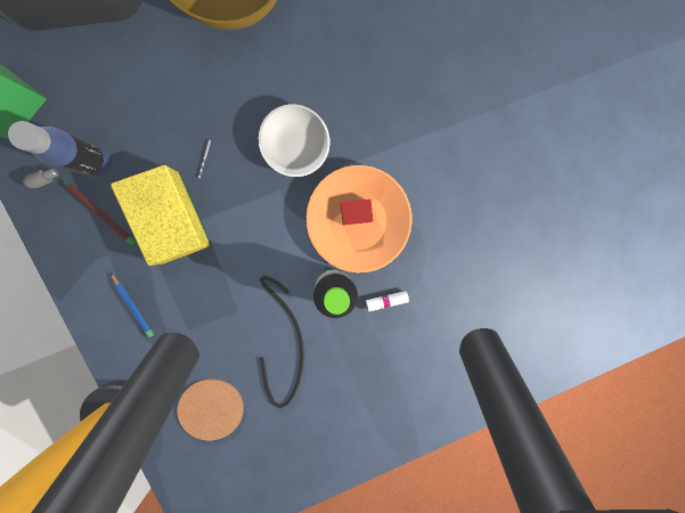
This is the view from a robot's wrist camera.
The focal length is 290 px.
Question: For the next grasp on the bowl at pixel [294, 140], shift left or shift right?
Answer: Left.

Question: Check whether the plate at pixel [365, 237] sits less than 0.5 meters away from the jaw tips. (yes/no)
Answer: Yes.

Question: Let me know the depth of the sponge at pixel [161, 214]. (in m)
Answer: 0.384 meters.

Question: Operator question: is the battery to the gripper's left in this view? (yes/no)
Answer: No.

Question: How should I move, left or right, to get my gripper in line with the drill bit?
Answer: Left.

